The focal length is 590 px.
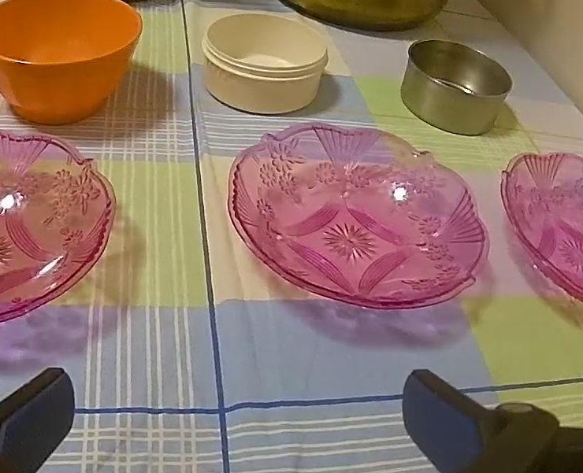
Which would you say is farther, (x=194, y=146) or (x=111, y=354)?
(x=194, y=146)

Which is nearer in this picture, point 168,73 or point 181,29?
point 168,73

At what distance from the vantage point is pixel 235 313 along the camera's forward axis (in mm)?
371

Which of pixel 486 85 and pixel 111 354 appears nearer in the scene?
pixel 111 354

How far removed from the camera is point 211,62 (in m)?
0.511

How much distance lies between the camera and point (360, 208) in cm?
45.6

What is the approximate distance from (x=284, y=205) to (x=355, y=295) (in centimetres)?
10.7

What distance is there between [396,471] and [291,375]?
0.086 metres

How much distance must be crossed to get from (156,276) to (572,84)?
0.591m

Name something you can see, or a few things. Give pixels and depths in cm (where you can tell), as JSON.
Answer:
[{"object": "orange plastic bowl", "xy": [54, 52]}, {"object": "checked tablecloth", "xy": [161, 359], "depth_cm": 34.0}]

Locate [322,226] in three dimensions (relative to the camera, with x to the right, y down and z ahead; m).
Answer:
(0.023, -0.008, 0.436)

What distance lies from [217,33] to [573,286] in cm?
39.4

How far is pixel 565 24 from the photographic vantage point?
68.8 cm

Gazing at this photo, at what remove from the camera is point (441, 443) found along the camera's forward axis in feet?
0.375

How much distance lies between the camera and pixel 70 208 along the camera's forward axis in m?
0.388

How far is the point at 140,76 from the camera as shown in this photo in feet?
1.829

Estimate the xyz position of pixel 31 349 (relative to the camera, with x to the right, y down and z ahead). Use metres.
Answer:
(-0.155, 0.068, 0.325)

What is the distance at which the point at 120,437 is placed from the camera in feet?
0.979
